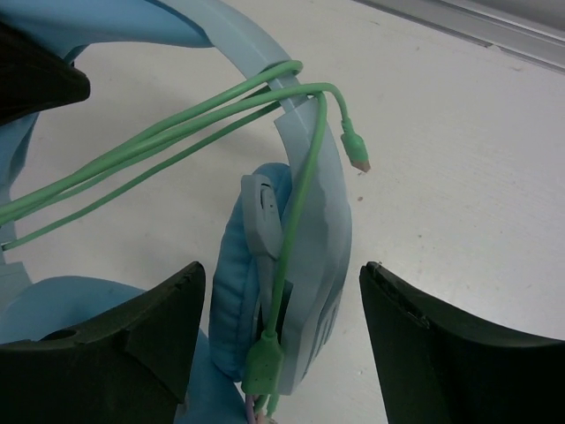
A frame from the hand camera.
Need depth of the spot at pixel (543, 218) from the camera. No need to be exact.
approx. 13 in
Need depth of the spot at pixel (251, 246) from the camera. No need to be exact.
approx. 5 in
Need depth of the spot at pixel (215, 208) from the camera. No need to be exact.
approx. 15 in
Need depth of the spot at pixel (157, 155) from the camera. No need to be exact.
approx. 16 in
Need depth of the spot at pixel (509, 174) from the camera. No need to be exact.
approx. 14 in
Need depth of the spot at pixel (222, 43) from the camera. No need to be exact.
approx. 5 in
